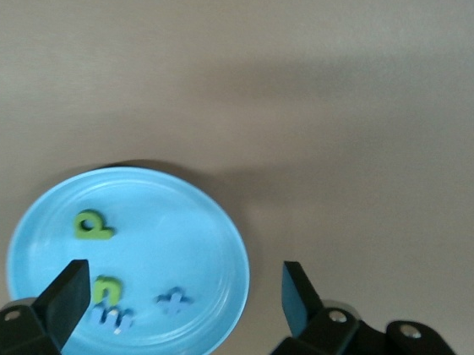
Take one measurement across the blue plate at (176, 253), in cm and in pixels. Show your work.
Physical size ≈ 19.4 cm
Edge pixels: (8, 260), (247, 260)
Size in pixels = 247 - 8 = 239 px
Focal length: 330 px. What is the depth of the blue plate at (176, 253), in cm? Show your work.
Distance = focal length * physical size / size in pixels = 330 * 19.4 / 239 = 26.8 cm
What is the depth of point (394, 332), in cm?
9.6
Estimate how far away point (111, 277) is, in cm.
29.3
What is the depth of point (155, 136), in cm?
27.1
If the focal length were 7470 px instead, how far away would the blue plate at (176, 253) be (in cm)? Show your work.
Distance = focal length * physical size / size in pixels = 7470 * 19.4 / 239 = 606.4 cm
